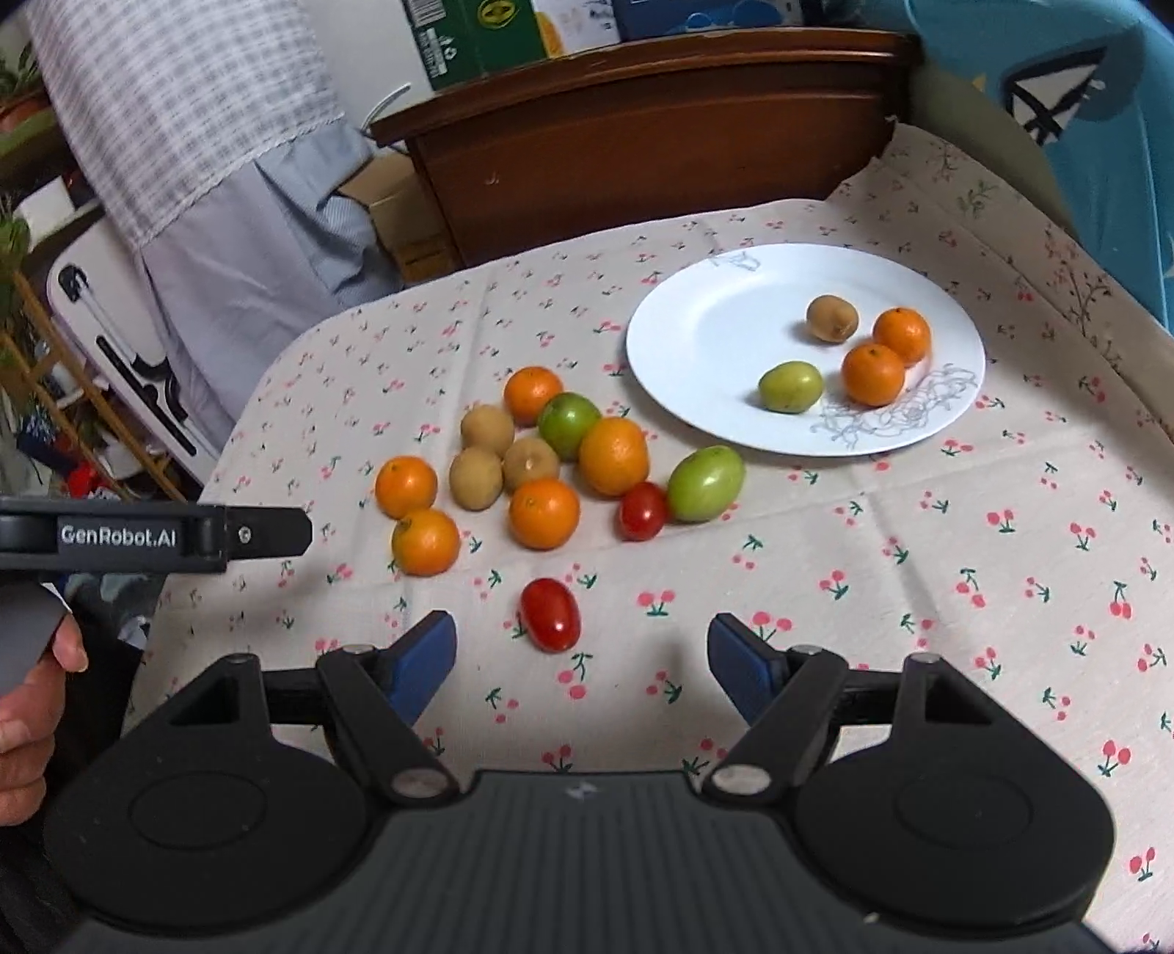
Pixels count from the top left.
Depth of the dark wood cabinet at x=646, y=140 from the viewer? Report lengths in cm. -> 40.1 cm.
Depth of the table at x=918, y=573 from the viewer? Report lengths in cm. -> 17.8 cm.
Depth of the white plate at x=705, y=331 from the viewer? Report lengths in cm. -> 30.6 cm.
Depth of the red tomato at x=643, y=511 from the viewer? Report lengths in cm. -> 21.7 cm.
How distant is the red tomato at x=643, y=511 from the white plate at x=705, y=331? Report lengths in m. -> 0.144 m.
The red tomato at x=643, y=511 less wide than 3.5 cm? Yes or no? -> Yes.
